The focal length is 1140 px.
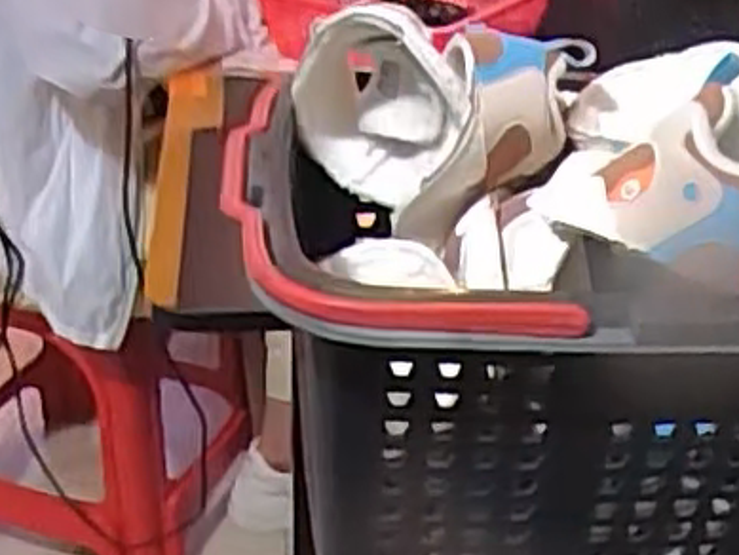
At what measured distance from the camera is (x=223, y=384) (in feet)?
5.318

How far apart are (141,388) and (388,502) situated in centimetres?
97.7

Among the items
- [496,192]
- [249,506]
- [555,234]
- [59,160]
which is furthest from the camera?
[249,506]

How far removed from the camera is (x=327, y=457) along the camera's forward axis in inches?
18.99

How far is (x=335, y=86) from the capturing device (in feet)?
1.948

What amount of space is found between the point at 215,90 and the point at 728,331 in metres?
0.750

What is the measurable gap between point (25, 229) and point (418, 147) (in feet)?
2.483

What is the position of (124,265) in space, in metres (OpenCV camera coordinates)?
(-0.244, -0.012, 1.210)

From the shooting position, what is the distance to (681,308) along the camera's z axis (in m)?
0.422

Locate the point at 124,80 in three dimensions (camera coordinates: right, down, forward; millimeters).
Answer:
(-213, -174, 1062)

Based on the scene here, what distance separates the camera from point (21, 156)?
1.190 meters

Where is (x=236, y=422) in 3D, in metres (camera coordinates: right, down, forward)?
(-0.182, 0.204, 1.649)

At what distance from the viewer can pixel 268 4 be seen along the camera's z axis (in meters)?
1.149

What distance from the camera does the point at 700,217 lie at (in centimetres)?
40.6

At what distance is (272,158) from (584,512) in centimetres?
20.9

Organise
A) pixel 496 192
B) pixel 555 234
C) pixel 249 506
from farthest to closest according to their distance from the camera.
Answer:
pixel 249 506, pixel 496 192, pixel 555 234

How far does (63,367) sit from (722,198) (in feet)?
5.019

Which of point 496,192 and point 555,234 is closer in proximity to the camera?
point 555,234

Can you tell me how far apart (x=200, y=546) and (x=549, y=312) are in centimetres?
126.3

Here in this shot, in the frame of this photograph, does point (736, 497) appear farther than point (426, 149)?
No

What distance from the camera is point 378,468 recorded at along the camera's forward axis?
47.9 centimetres

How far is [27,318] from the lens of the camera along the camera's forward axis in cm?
132.2

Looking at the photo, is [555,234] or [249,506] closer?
[555,234]
